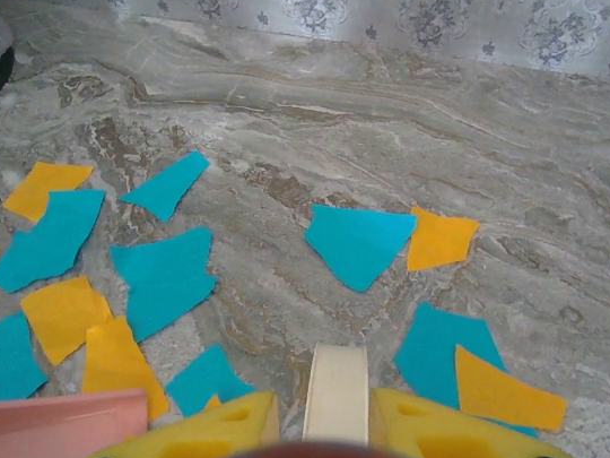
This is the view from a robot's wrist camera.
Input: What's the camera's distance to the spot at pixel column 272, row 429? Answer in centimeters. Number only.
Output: 8.5
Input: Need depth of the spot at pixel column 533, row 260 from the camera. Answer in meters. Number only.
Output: 0.304
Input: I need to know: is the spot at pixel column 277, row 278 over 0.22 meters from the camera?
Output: yes
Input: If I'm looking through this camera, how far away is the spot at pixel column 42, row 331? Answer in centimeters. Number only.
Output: 28.8
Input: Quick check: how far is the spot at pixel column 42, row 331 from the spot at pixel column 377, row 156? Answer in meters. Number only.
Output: 0.276
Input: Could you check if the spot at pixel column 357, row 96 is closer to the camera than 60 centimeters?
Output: yes
